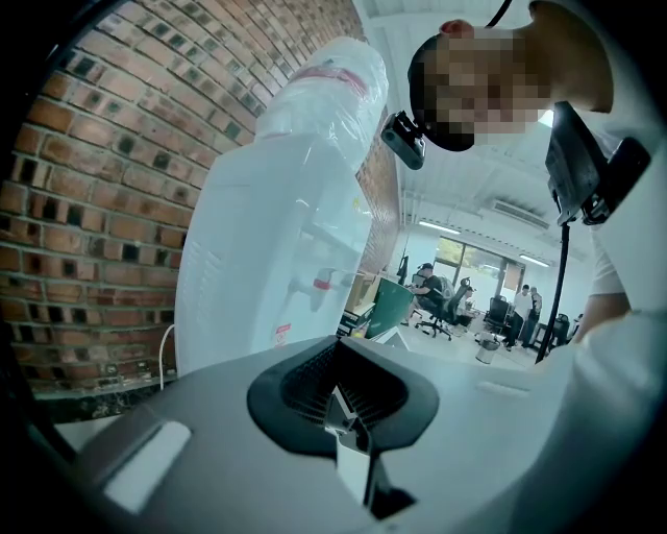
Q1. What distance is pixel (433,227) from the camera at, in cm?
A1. Depth: 415.4 centimetres.

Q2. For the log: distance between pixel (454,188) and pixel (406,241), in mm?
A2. Looks like 2039 millimetres.

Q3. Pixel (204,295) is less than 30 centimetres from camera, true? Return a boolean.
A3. true

